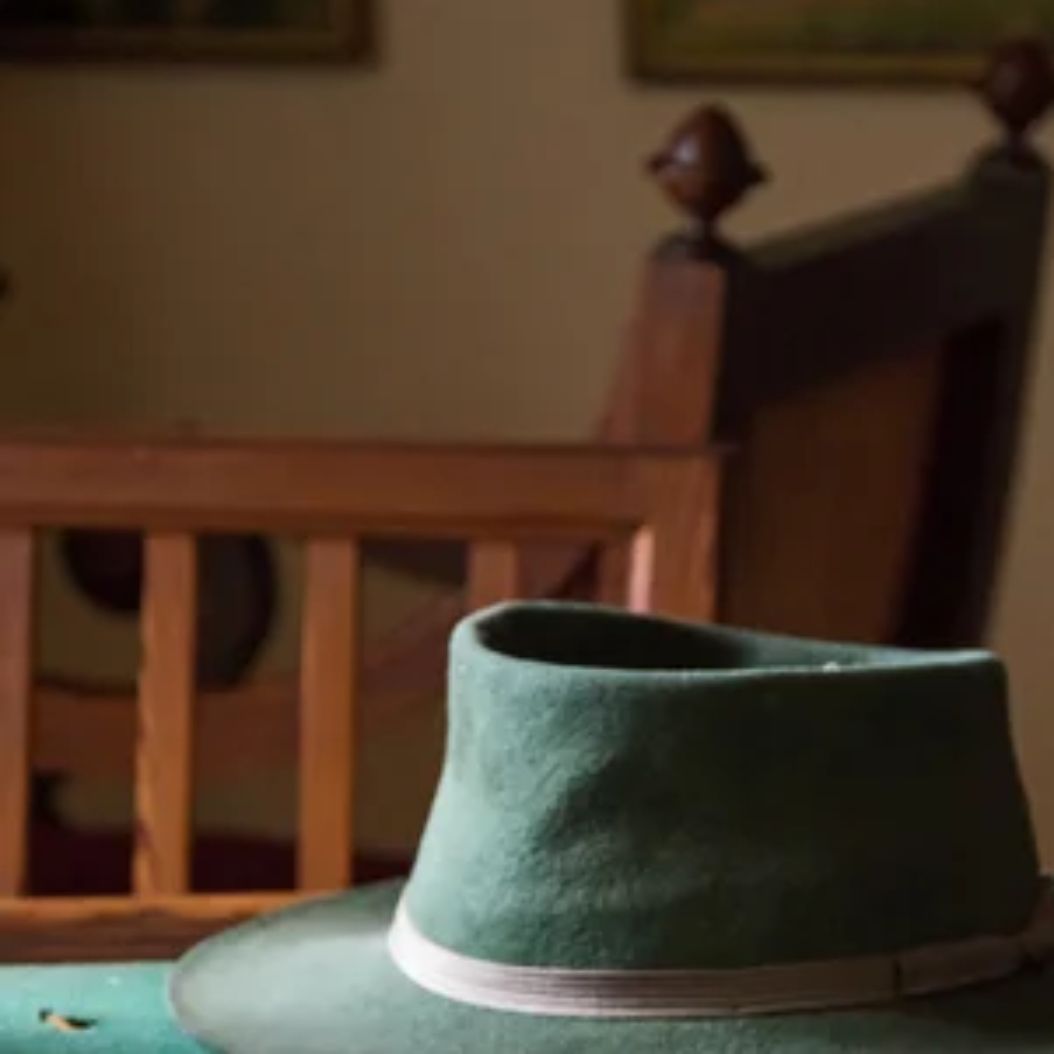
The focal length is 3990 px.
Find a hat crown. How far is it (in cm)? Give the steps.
Pixel: (716, 796)
Opposite edges: (442, 789), (1024, 803)
Span in pixels = sqrt((1024 - 442)^2 + (803 - 789)^2) = 582 px
True span ≈ 17.8 cm
Distance = focal length * true span / span in pixels = 3990 * 17.8 / 582 = 122.0 cm
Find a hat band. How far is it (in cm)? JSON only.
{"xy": [719, 985], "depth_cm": 121.7}
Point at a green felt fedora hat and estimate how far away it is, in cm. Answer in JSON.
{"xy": [719, 901], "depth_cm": 121.3}
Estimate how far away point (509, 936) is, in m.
1.238
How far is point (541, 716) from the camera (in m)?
1.224
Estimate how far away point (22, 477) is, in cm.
160.5
